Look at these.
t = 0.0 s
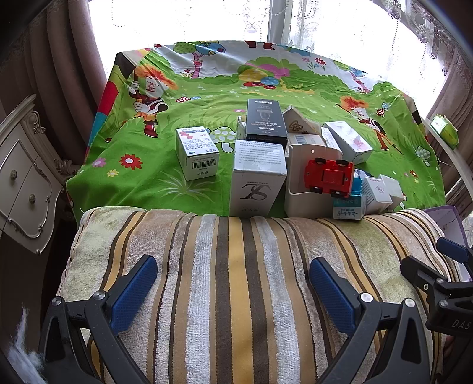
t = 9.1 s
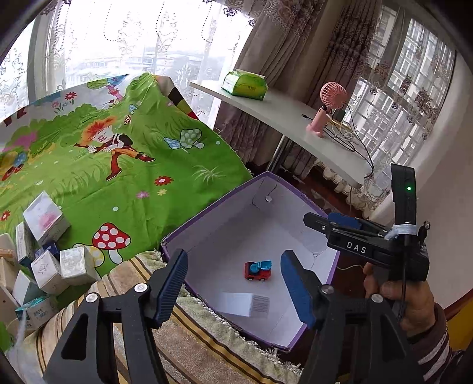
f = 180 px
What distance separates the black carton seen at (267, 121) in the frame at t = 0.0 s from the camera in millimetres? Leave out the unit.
163
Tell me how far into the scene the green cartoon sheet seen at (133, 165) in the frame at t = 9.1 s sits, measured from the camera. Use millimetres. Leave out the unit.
336
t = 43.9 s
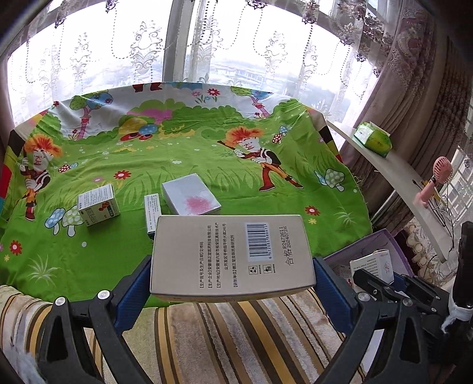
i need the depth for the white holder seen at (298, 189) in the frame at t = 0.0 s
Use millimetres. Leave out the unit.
195
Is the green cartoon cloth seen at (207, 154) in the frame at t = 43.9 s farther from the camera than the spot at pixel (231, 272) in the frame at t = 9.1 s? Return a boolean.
true
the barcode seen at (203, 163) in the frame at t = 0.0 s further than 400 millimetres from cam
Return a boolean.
false
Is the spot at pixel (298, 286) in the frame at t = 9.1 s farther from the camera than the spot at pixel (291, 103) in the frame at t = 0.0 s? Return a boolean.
false
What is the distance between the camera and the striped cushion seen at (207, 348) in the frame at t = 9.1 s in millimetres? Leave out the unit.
117
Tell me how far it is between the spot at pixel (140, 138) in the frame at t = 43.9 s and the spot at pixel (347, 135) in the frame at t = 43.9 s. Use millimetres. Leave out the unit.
681
